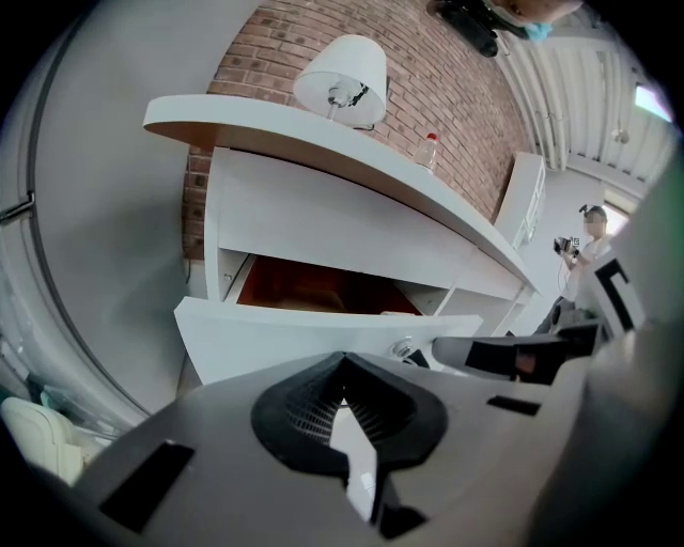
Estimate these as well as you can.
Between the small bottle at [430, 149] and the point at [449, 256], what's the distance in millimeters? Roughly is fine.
Straight line: 330 millimetres.
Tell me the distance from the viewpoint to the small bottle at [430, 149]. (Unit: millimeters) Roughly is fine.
Depth: 320 millimetres.
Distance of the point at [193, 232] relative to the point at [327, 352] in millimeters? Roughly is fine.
Approximately 730 millimetres.
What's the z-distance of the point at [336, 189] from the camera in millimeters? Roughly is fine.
Somewhere near 118 millimetres.
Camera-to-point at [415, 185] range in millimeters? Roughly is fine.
I'd say 72 millimetres.
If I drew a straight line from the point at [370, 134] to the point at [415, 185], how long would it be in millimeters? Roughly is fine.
Close to 739 millimetres.
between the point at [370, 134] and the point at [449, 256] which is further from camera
The point at [370, 134], by depth.
